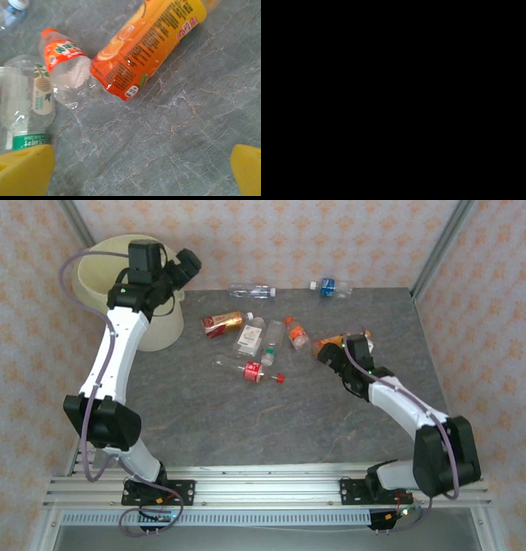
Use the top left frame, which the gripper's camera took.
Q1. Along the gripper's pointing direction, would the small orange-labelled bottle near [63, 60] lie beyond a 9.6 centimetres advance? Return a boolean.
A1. true

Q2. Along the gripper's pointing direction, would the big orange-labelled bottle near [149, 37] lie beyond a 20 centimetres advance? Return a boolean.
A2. false

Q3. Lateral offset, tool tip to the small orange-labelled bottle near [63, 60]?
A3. left 9.8 centimetres

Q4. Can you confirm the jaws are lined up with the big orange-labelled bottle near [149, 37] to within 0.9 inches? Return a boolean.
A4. false

